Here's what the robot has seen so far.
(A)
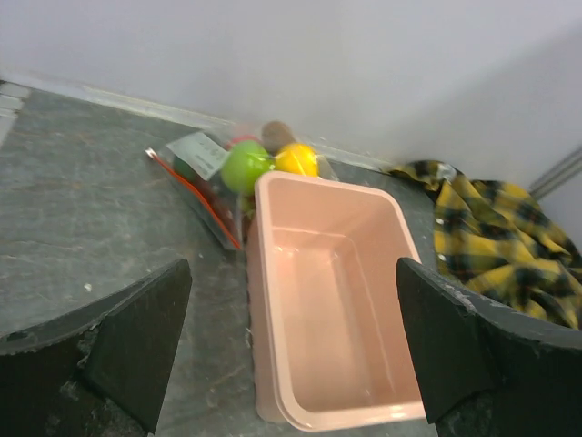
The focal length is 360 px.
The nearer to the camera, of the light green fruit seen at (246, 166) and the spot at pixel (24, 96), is the light green fruit seen at (246, 166).
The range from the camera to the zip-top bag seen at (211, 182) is forty-nine centimetres.
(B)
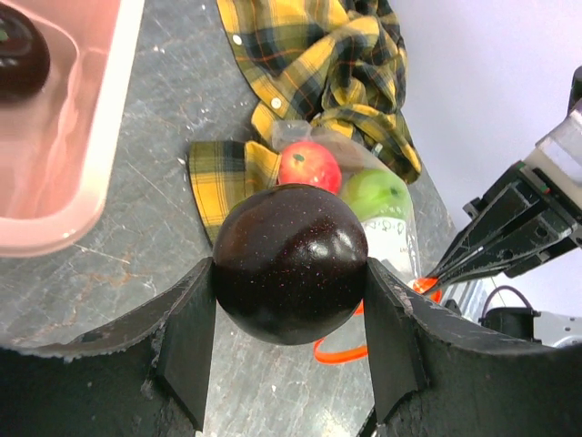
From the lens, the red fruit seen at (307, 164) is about thirty-eight centimetres away.
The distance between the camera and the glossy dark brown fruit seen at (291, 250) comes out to twelve centimetres.
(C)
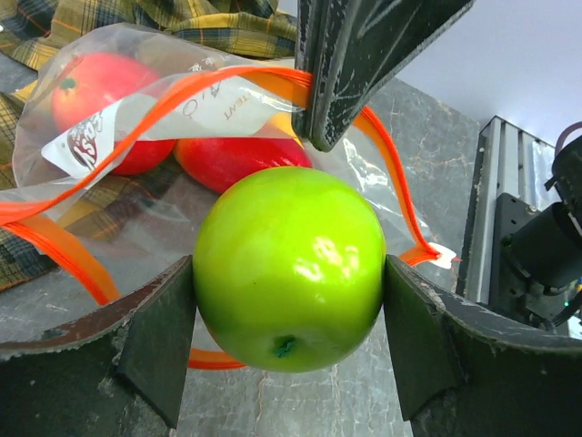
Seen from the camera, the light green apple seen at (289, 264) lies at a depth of eleven centimetres.
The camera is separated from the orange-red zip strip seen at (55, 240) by eleven centimetres.
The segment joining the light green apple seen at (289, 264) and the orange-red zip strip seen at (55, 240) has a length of eight centimetres.
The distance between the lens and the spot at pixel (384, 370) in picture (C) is twenty-four centimetres.
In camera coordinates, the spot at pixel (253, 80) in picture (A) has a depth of sixty-two centimetres.
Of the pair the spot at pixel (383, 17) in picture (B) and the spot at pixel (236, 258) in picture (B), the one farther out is the spot at pixel (383, 17) in picture (B).
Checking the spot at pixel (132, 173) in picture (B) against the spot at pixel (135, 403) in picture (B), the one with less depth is the spot at pixel (135, 403) in picture (B).
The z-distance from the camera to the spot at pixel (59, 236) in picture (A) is forty-four centimetres.
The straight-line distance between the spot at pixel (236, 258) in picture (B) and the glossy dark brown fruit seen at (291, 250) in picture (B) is two centimetres.
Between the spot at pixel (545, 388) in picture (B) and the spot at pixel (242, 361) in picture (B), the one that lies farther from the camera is the spot at pixel (242, 361) in picture (B).
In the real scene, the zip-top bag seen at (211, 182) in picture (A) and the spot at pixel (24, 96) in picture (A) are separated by thirty-five centimetres, point to point.
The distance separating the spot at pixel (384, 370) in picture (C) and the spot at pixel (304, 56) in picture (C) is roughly twenty-one centimetres.
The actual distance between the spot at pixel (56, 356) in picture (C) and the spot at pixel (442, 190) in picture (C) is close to forty centimetres.
